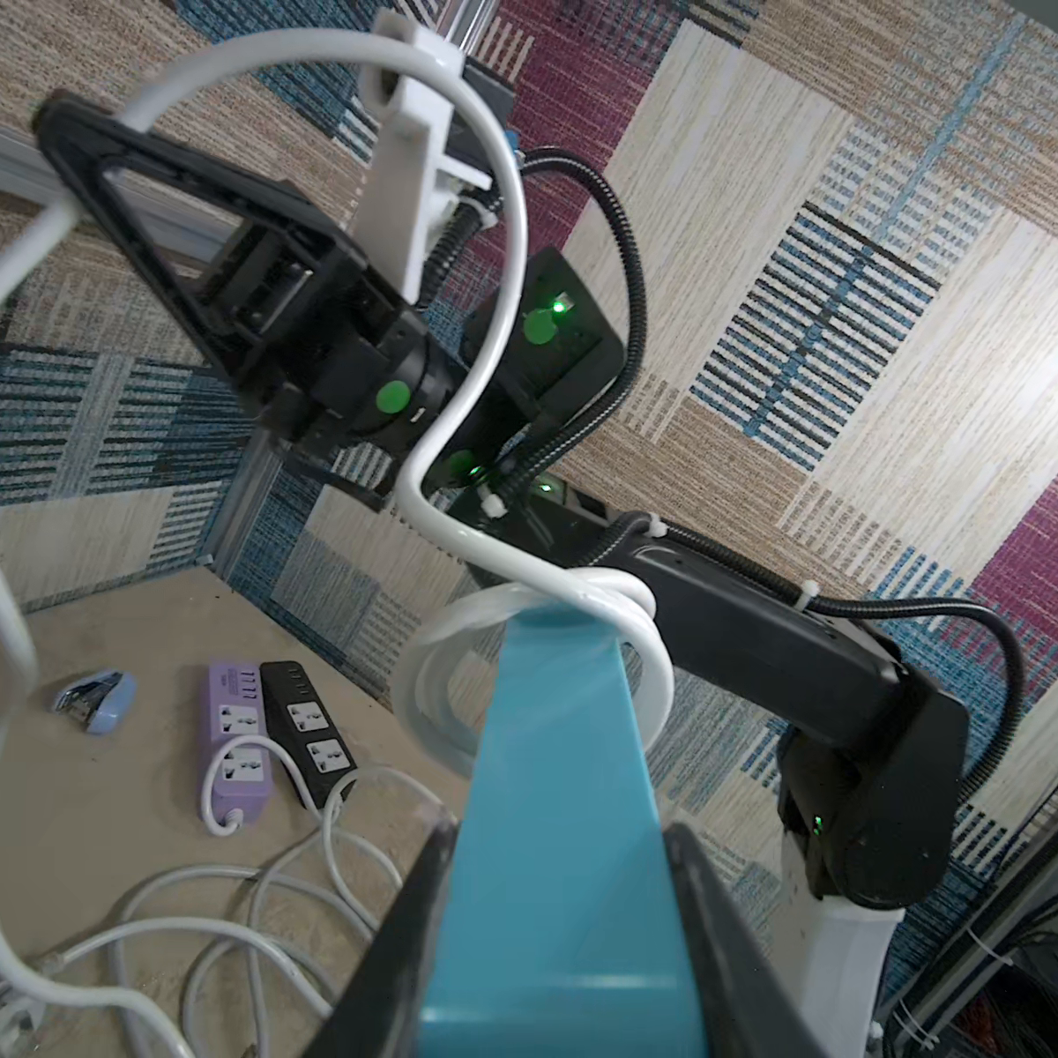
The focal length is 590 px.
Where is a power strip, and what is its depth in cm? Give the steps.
Pixel: (300, 718)
Endpoints: (266, 663), (334, 784)
Size in the image = sqrt((334 - 266)**2 + (784 - 663)**2) = 139 px
Real size ~ 14.7 cm
Distance from the camera = focal length * real size / size in the image = 590 * 14.7 / 139 = 62.4 cm
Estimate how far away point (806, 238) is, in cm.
61.5
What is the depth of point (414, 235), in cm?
22.4
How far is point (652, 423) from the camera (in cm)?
67.2
